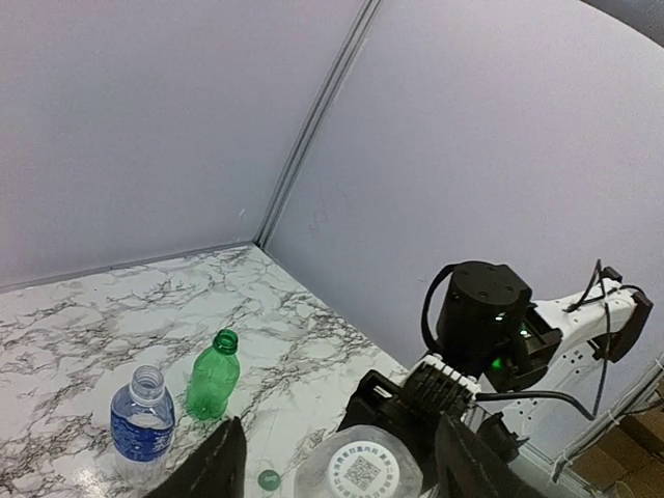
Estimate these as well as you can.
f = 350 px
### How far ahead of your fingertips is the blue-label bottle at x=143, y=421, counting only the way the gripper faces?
About 10.1 centimetres

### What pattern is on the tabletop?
The tabletop has a white marble pattern with grey veins.

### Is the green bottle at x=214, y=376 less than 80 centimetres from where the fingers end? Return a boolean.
True

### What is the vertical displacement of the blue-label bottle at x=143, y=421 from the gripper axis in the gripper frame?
Down: 14.4 centimetres

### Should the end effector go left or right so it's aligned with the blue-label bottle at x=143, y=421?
Left

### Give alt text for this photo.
Two plastic bottles on a marble-look table beside a black robot arm.

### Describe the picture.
A green bottle and a clear bottle with a blue label stand on a white marbled table in front of pale grey panels, with black gripper fingers at the bottom and a black and white robot arm on the right.

